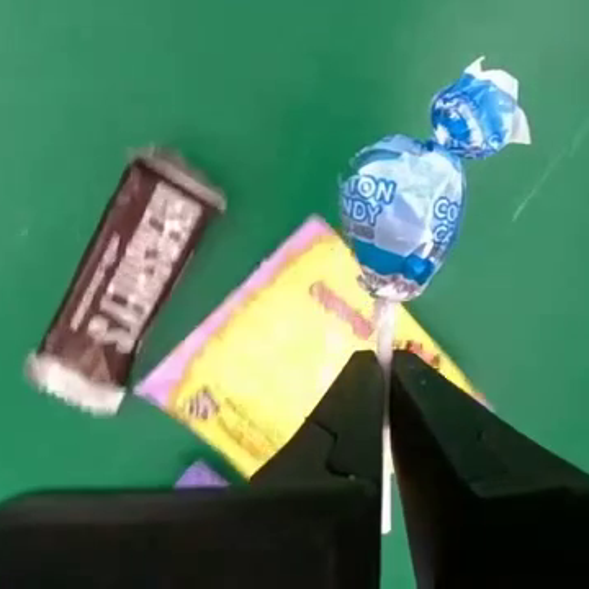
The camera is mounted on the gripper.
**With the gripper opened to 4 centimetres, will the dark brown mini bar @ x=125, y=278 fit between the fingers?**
Yes.

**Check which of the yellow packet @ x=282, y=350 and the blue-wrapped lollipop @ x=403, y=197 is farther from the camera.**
The yellow packet.

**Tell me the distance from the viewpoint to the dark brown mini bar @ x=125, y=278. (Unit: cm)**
Around 15.8 centimetres.

